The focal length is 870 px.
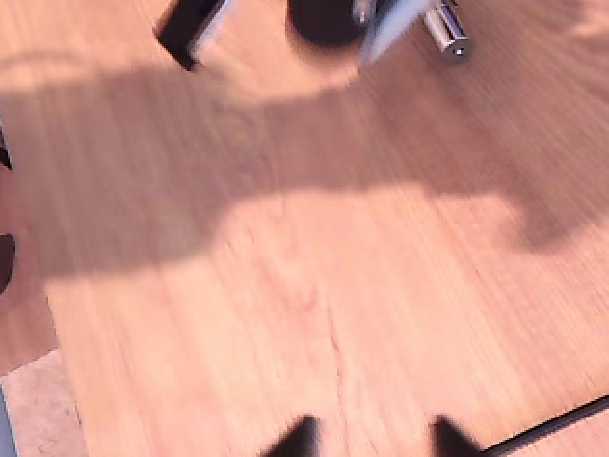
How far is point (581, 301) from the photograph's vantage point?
1.127 feet

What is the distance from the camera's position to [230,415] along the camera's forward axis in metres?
0.369

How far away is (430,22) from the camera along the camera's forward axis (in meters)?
0.405

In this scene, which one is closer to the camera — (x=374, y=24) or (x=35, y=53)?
(x=374, y=24)

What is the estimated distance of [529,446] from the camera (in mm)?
328

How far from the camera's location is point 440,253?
1.213ft

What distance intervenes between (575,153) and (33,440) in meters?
0.982

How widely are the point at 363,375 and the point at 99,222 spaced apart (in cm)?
15.3

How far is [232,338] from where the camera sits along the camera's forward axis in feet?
1.257

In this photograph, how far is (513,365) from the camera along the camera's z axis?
1.122 feet

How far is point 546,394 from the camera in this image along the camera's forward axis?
1.095 feet

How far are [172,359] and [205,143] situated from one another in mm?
107

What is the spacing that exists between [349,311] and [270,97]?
118 millimetres

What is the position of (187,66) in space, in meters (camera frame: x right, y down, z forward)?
(-0.044, -0.062, 0.339)

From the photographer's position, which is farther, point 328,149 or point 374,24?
point 328,149

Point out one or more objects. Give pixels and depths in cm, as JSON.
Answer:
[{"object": "pointer", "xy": [448, 27], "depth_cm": 39.9}]

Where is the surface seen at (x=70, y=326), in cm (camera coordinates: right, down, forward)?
(-10.7, 4.5, 40.9)

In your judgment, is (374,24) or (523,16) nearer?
(374,24)
